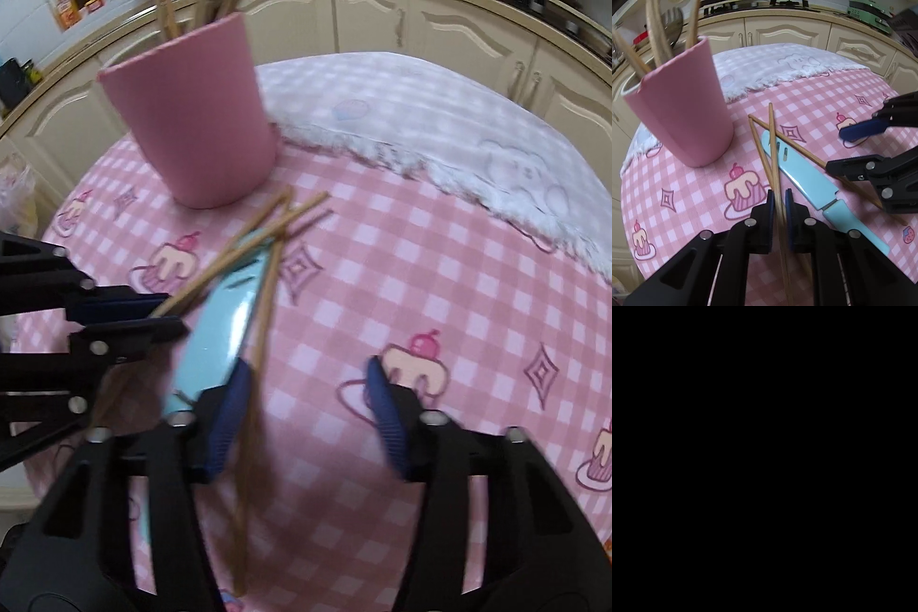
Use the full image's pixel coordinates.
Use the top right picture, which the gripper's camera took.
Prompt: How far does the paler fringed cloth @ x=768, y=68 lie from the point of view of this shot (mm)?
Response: 227 millimeters

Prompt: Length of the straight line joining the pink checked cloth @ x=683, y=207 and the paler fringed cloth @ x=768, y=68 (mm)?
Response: 245 millimeters

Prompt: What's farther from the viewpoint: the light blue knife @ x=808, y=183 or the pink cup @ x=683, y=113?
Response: the light blue knife

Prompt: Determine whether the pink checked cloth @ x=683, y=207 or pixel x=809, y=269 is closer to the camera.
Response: pixel x=809, y=269

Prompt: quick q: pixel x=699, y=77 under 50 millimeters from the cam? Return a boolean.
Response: false

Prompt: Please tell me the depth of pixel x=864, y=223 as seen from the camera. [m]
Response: 0.106 meters

